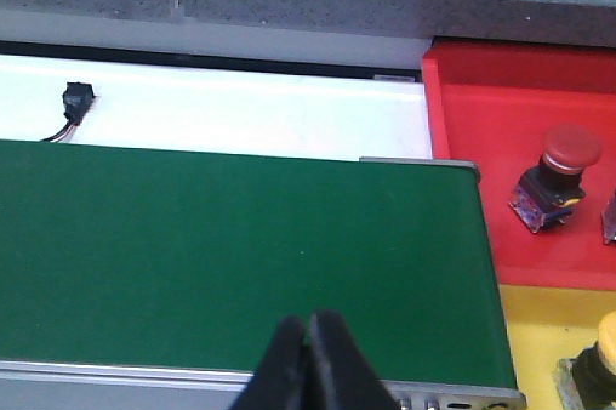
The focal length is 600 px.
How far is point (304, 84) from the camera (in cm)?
54.7
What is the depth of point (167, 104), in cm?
52.2
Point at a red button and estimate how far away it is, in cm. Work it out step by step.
Location: (571, 144)
Edge pixels: (545, 146), (600, 146)
Size in pixels = 600 - 545 = 55 px
True size ≈ 3.5 cm
Distance from the camera = focal length × true size / size in pixels = 600 × 3.5 / 55 = 38.2 cm
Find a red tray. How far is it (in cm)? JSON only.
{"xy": [496, 96], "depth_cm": 54.1}
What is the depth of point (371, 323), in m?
0.315
